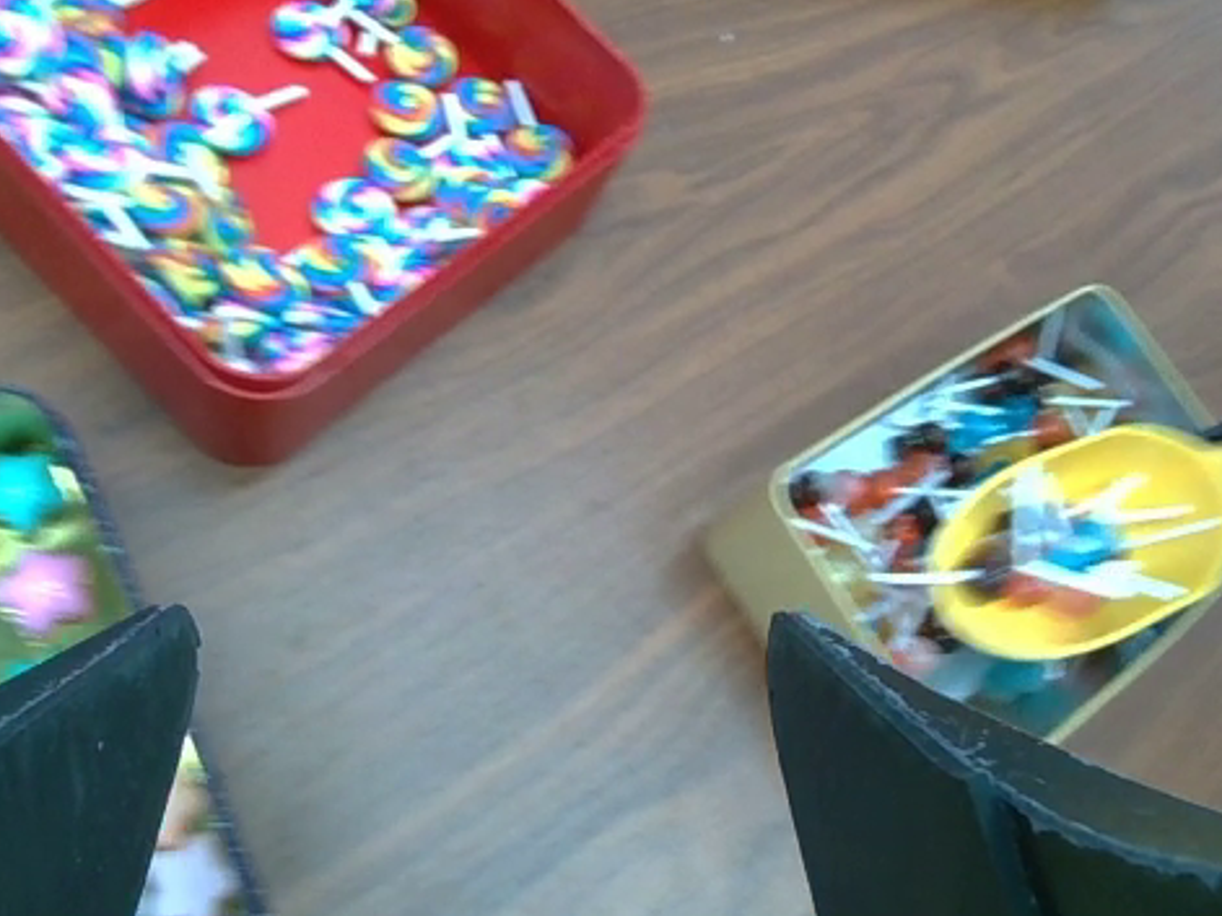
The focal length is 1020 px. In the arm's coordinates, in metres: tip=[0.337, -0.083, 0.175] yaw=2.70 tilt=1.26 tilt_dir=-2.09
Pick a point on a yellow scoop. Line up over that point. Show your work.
Yellow scoop: pixel (1189, 486)
Where the gripper would land: (357, 762)
Error right in the picture ≈ 0.258 m
Error up in the picture ≈ 0.088 m
Picture right, in the arm's axes = (cos(yaw), sin(yaw)) = (cos(2.70), sin(2.70)) = (-0.904, 0.427)
Picture up, in the arm's axes = (-sin(yaw), cos(yaw)) = (-0.427, -0.904)
Move = error right · picture right + error up · picture up = 0.258 · (-0.904, 0.427) + 0.088 · (-0.427, -0.904) = (-0.271, 0.031) m
Target = tip + move = (0.337, -0.083) + (-0.271, 0.031) = (0.066, -0.052) m
Length of the move = √((-0.271)² + 0.031²) = 0.273 m
Already lined up (within 0.02 m)? 0.273 ≥ 0.02, so no
